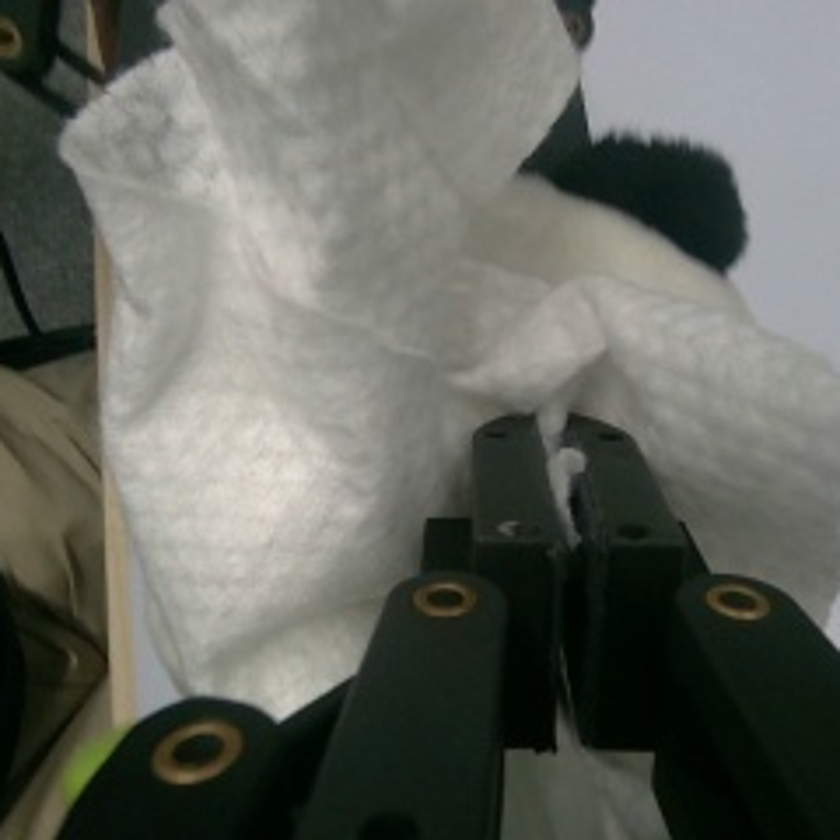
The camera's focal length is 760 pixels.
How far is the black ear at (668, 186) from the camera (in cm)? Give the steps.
Real size ≈ 7.4 cm
Edge pixels: (590, 145), (745, 227)
Size in pixels = √((745 − 590)² + (227 − 145)²) = 175 px
Distance = focal length × real size ÷ size in pixels = 760 × 7.4 ÷ 175 = 32.1 cm
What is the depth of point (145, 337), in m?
0.106
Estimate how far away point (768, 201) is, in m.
0.318
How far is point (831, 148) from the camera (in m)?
0.332
